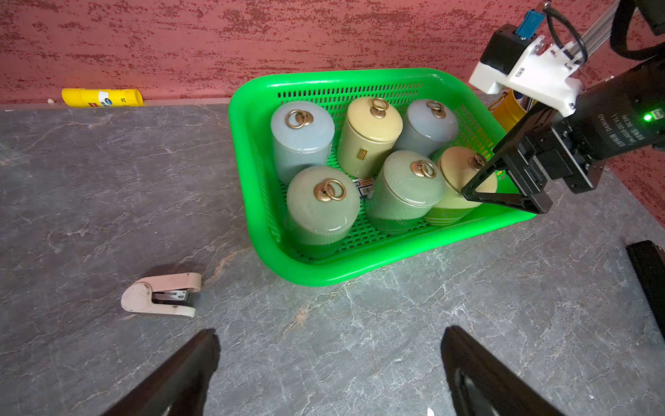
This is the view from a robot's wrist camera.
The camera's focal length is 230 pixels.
how far till the fingertips are even with the pink stapler
[centimetres] That'd be 11.5 centimeters.
Lateral shift needed to align the end effector with the pink stapler? [centimetres] Roughly 17.7 centimeters left for the pink stapler.
How far ahead along the tool axis is the green basket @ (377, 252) from the TCP? [centimetres] I'd say 11.9 centimeters.
how much to nudge the hand left or right for the green basket
[centimetres] About 4.6 centimeters right.
